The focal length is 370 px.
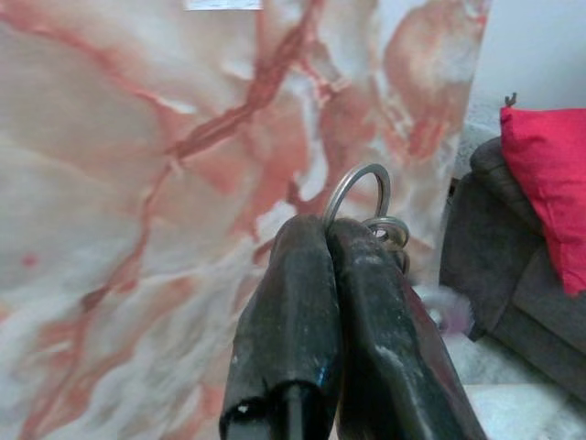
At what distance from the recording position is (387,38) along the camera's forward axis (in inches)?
8.87

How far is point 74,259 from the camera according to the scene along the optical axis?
0.166 m

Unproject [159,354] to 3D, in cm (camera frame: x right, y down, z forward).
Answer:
(-8.1, 8.7, 22.1)

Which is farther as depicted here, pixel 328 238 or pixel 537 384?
pixel 537 384

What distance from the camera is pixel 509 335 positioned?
80.0 centimetres

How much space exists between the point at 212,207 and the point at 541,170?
58.6 centimetres

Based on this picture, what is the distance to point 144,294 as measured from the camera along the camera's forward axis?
19.6 centimetres

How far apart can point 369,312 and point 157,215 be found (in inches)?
5.82

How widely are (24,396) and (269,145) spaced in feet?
0.588

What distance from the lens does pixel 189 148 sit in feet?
0.586

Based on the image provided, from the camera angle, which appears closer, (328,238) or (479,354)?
(328,238)

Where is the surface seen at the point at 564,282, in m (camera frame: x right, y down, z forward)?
(0.445, 0.115, 0.590)

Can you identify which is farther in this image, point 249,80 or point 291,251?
point 249,80

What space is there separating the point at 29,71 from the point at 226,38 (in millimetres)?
81

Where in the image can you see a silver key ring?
(359, 192)

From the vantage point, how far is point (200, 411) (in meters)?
0.268

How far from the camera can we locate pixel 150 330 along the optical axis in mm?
209

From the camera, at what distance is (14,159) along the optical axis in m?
0.137
